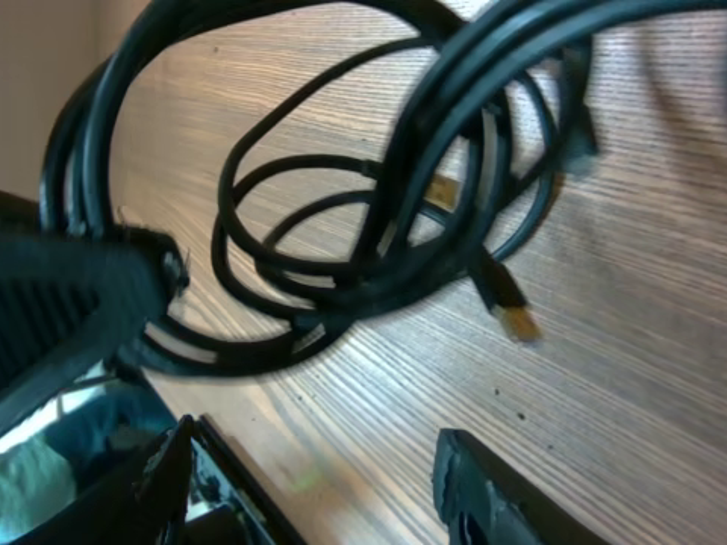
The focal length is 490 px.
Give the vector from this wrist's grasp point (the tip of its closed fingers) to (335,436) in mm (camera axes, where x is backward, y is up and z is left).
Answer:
(-288, -94, 14)

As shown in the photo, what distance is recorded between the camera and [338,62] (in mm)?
327

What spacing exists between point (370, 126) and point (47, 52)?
600 millimetres

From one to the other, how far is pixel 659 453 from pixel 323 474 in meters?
0.258

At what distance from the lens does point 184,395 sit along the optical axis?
0.602m

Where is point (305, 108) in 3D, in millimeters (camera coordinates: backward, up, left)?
(-358, 121, 43)

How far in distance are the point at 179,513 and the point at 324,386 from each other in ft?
0.992

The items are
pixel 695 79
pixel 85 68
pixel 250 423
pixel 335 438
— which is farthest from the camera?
pixel 85 68

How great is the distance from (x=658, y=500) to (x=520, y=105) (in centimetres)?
18.6

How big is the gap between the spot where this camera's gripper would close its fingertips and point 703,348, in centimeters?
17.7

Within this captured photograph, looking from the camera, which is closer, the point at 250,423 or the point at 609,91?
the point at 609,91

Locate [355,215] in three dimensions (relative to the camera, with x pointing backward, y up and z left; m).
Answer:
(-0.335, 0.038, 0.006)

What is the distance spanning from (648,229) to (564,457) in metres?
0.117

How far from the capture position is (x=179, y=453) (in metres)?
0.085

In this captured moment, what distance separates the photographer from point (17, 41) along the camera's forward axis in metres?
0.620

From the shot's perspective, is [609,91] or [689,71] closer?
[689,71]

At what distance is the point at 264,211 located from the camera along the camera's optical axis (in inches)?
16.39

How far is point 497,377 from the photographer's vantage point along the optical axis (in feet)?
0.890

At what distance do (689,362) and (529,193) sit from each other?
3.82 inches

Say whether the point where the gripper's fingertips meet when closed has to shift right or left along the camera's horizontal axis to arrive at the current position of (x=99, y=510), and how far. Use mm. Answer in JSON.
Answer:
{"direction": "left", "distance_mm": 25}

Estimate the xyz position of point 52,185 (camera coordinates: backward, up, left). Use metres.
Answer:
(-0.108, 0.020, 0.073)

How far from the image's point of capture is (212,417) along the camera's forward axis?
1.798ft

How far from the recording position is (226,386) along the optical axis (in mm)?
511

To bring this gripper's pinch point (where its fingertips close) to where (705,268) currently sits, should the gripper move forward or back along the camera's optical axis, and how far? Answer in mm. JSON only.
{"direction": "forward", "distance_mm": 105}

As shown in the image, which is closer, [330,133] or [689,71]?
[689,71]

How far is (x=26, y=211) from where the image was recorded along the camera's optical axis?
0.397ft

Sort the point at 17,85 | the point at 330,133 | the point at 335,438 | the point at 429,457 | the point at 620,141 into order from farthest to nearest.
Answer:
the point at 17,85 > the point at 335,438 > the point at 330,133 > the point at 429,457 > the point at 620,141
